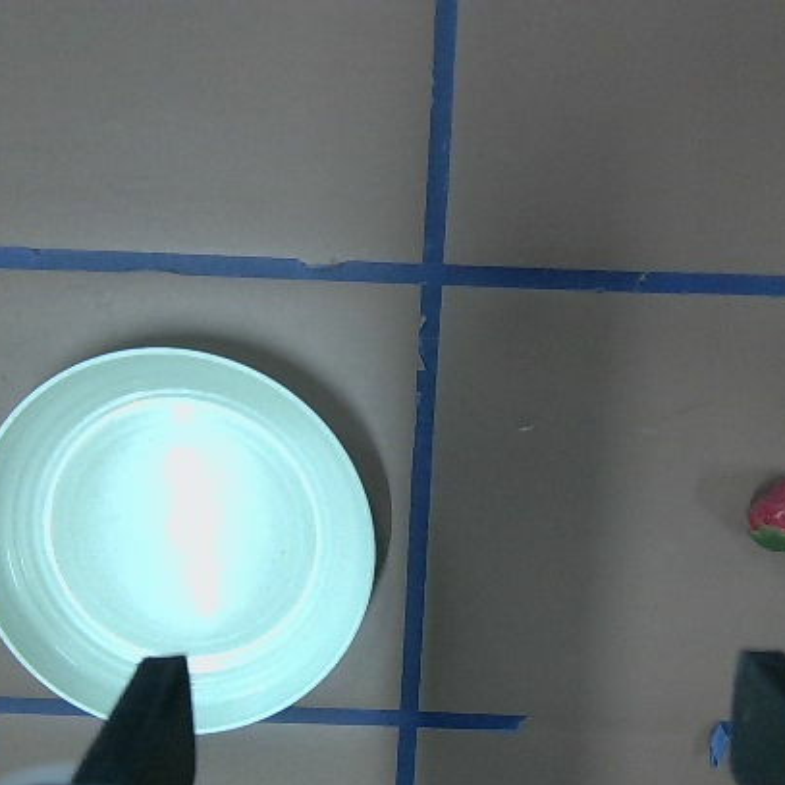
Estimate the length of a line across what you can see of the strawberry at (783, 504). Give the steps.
True size ≈ 3.6 cm
Edges: (783, 477), (783, 550)
Size in the image = 550 - 477 = 73 px
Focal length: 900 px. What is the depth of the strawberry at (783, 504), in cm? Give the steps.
Depth = focal length × true size / size in the image = 900 × 3.6 / 73 = 44.4 cm
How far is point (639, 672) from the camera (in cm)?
48.4
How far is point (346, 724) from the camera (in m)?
0.493
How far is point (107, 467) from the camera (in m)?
0.446
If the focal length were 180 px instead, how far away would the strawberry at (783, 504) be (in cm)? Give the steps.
Depth = focal length × true size / size in the image = 180 × 3.6 / 73 = 8.9 cm
